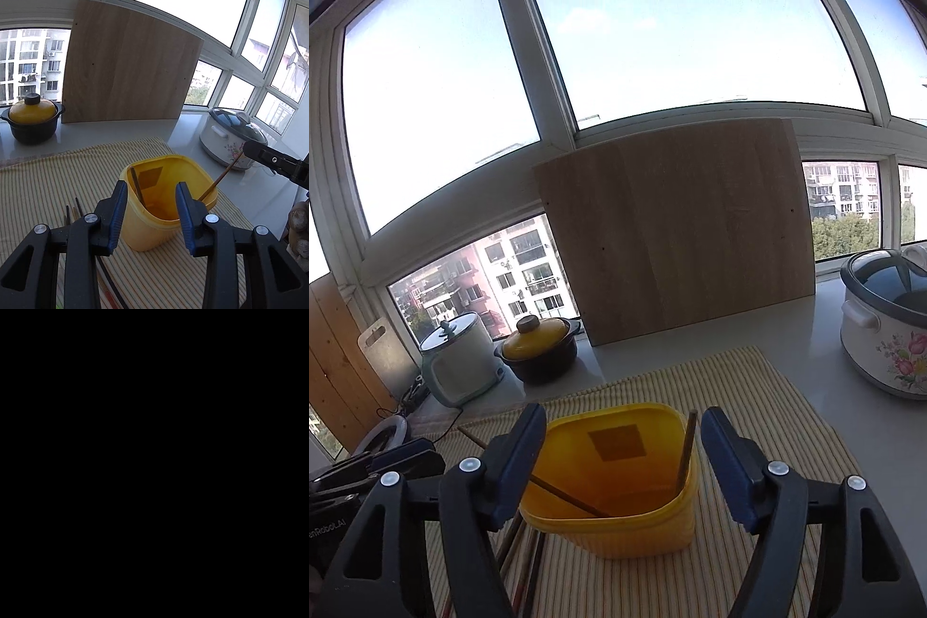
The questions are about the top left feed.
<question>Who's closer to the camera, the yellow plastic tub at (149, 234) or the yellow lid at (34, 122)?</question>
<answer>The yellow plastic tub</answer>
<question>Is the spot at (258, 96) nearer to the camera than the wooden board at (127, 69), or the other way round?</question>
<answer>The wooden board at (127, 69)</answer>
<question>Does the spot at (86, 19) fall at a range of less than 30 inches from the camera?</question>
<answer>Yes</answer>
